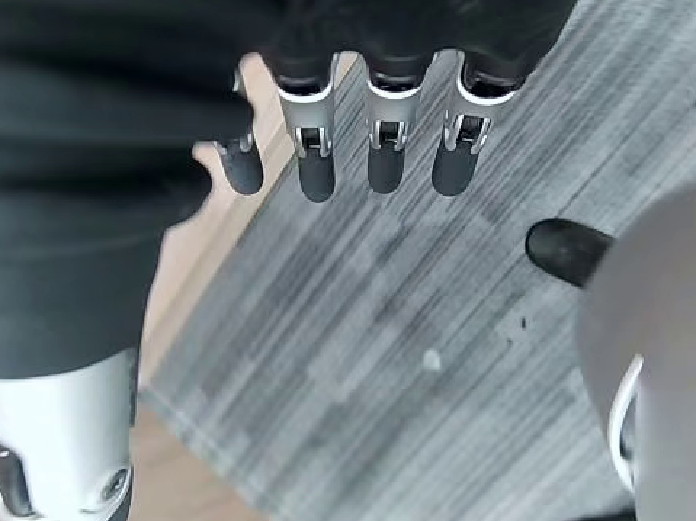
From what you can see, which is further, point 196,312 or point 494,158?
point 196,312

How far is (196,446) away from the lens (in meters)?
0.680

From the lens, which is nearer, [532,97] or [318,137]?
[318,137]

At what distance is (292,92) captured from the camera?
0.120 meters

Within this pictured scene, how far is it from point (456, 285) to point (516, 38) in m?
0.518

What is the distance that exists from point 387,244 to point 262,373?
0.852ft

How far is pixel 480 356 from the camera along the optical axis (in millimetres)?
580

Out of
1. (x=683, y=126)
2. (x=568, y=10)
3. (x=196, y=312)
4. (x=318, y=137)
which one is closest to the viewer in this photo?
(x=568, y=10)

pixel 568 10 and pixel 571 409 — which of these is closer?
pixel 568 10

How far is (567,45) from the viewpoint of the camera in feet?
1.875

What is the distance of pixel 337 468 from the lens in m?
0.620

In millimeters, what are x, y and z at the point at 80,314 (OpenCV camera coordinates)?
(-28, 6, 46)

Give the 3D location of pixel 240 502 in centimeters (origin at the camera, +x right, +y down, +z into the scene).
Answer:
(-16.1, 36.6, 65.5)

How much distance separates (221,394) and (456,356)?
34.8 cm

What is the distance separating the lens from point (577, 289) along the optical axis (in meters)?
0.557

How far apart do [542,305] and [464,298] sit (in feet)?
0.281

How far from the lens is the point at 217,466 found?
0.668 meters

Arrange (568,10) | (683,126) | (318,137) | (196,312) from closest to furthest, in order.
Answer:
(568,10)
(318,137)
(683,126)
(196,312)

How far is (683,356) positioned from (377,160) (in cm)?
15.3

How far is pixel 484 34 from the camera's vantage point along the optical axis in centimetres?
8.5

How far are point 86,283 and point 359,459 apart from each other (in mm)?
629

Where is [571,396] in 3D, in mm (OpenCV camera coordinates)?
(254, 158, 553)

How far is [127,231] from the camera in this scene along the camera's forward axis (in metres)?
0.046
